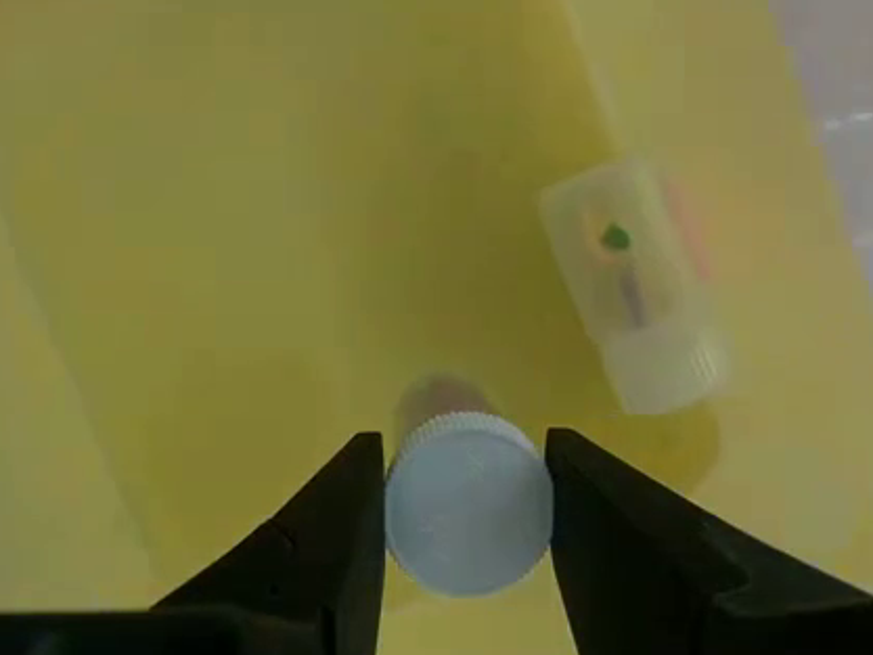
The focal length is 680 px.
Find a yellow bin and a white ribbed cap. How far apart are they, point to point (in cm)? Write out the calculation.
Yellow bin: pixel (145, 199), depth: about 19.0 cm
White ribbed cap: pixel (469, 482), depth: about 9.5 cm
Gap in the image plane: about 10.3 cm
Depth gap = 19.0 - 9.5 = 9.5 cm
Total distance = sqrt(gap in the image plane^2 + depth gap^2) = sqrt(10.3^2 + 9.5^2) = 14.0 cm
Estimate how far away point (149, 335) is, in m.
0.192
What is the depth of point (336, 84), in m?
0.189
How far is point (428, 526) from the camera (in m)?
0.096
